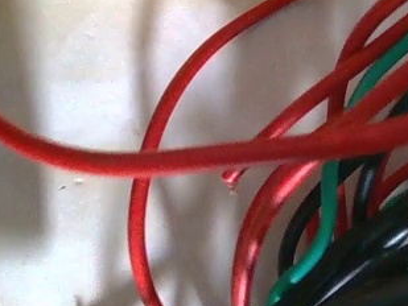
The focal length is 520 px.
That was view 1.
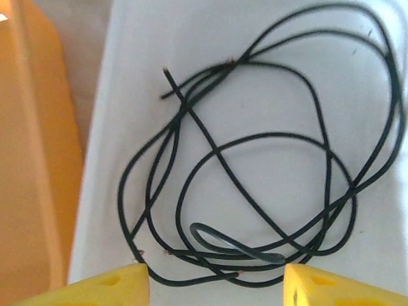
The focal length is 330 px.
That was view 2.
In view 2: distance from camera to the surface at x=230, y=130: 21.5 cm
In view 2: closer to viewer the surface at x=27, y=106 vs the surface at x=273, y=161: the surface at x=27, y=106
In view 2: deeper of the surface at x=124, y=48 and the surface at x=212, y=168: the surface at x=212, y=168
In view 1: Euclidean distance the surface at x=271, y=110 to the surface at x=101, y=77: 3.8 cm
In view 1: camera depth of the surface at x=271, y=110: 11.8 cm
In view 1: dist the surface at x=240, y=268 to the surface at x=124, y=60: 5.2 cm
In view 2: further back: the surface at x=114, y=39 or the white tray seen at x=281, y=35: the white tray seen at x=281, y=35
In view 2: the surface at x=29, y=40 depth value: 18.9 cm
